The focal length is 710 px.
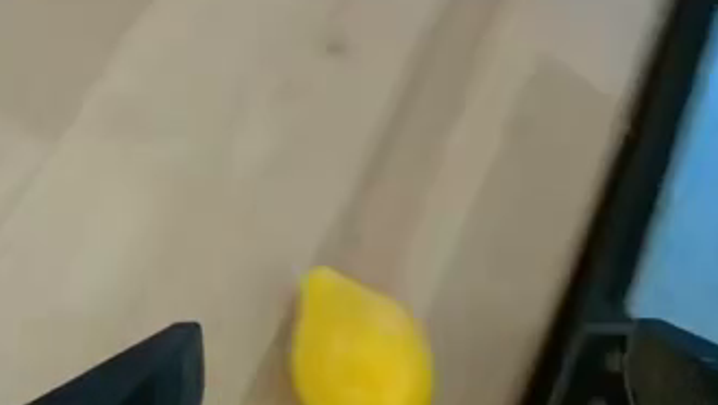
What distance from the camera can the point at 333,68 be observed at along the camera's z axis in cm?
26.6

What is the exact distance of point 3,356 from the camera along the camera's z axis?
0.206 m

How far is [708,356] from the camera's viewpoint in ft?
0.288

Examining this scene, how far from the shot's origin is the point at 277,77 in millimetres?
258

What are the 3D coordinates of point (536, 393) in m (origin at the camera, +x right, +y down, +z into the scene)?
(0.066, 0.072, 0.264)

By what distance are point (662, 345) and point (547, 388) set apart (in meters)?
0.180

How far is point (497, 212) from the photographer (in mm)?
276

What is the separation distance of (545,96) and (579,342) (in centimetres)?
10.1

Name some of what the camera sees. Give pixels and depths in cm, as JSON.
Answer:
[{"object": "lemon", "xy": [362, 360], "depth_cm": 21.2}, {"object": "black frame rail", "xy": [586, 399], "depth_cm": 24.8}]

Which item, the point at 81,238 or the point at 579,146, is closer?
the point at 81,238

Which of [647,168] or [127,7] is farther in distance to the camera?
[647,168]

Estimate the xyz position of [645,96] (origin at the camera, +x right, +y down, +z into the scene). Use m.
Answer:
(0.124, -0.046, 0.313)

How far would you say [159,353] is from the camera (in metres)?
0.088

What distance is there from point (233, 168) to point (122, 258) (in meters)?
0.048

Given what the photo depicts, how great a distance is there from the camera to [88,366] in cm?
21.3

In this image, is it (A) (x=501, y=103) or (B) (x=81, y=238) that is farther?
(A) (x=501, y=103)

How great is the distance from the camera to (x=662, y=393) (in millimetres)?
92

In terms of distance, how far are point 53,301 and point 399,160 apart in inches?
5.14
